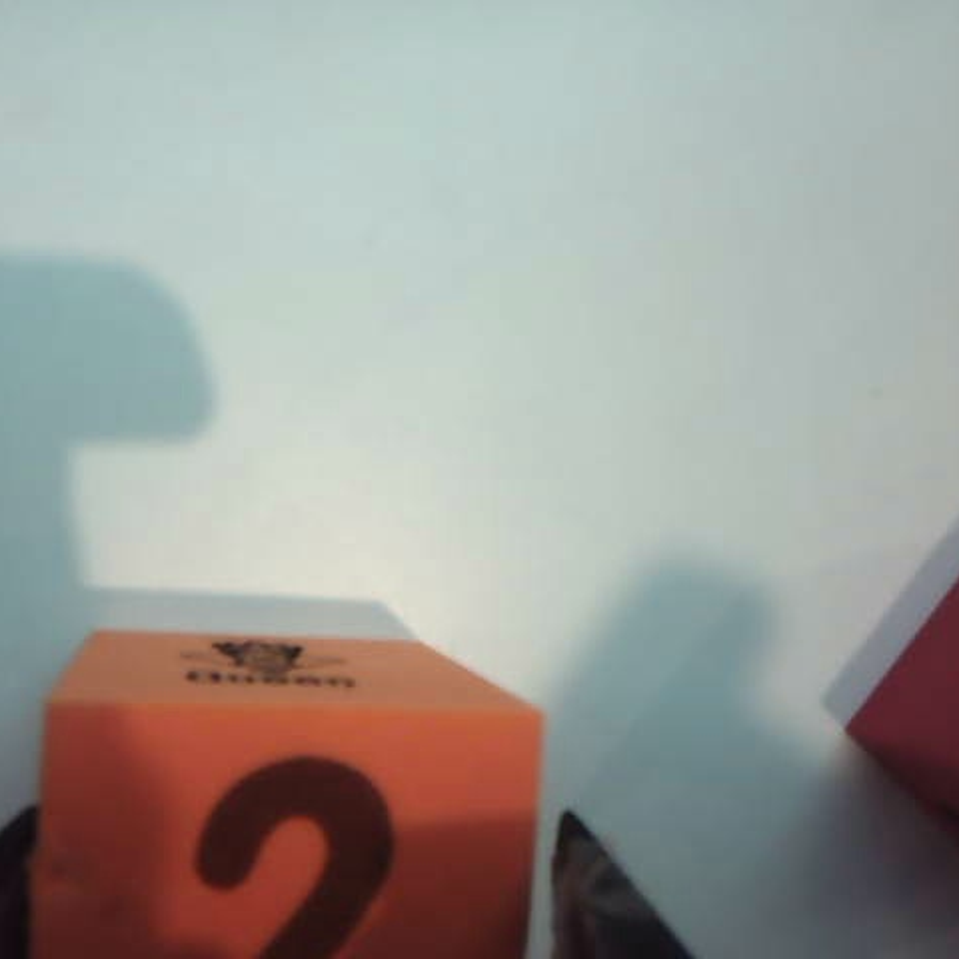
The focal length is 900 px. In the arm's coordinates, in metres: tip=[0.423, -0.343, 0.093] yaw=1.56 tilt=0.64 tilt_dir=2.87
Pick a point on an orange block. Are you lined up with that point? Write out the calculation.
Orange block: at (258, 798)
Where the gripper would land if it went straight down: (300, 845)
Offset right in the image ~ -0.005 m
Offset up in the image ~ 0.007 m
Image right, in the arm's axes = (cos(yaw), sin(yaw)) = (cos(1.56), sin(1.56)) = (0.011, 1.000)
Image up, in the arm's axes = (-sin(yaw), cos(yaw)) = (-1.000, 0.011)
Move = offset right * image right + offset up * image up = -0.005 * (0.011, 1.000) + 0.007 * (-1.000, 0.011) = (-0.007, -0.005) m
Goal = tip + move = (0.423, -0.343) + (-0.007, -0.005) = (0.416, -0.348) m
Length of the move = sqrt((-0.007)**2 + (-0.005)**2) = 0.009 m
Lined up (within 0.02 m)? 0.009 < 0.02, so yes
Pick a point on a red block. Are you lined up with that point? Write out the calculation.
Red block: at (934, 720)
Where the gripper would land if it went straight down: (300, 845)
Offset right in the image ~ 0.106 m
Offset up in the image ~ 0.008 m
Image right, in the arm's axes = (cos(yaw), sin(yaw)) = (cos(1.56), sin(1.56)) = (0.011, 1.000)
Image up, in the arm's axes = (-sin(yaw), cos(yaw)) = (-1.000, 0.011)
Move = offset right * image right + offset up * image up = 0.106 * (0.011, 1.000) + 0.008 * (-1.000, 0.011) = (-0.007, 0.106) m
Goal = tip + move = (0.423, -0.343) + (-0.007, 0.106) = (0.416, -0.237) m
Length of the move = sqrt((-0.007)**2 + 0.106**2) = 0.106 m
Lined up (within 0.02 m)? 0.106 >= 0.02, so no
